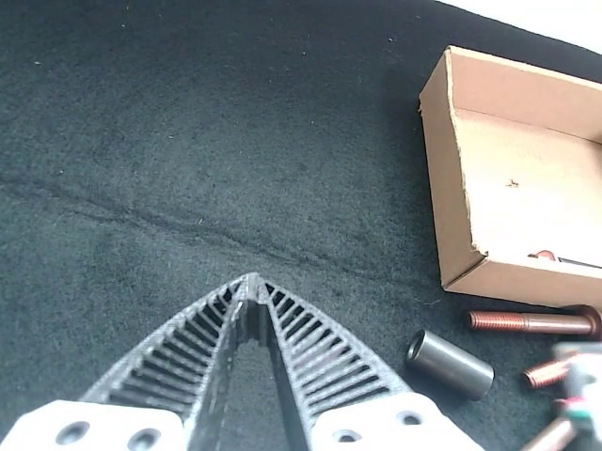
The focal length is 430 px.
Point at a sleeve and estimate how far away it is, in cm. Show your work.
Location: (451, 362)
Edge pixels: (440, 384), (460, 347)
Apparent span = sqrt((460 - 440)^2 + (384 - 347)^2) = 42 px
Real span: about 1.6 cm
Distance = focal length * real span / apparent span = 430 * 1.6 / 42 = 16.4 cm
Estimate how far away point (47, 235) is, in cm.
17.2
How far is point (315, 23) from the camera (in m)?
0.289
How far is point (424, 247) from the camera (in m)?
0.213
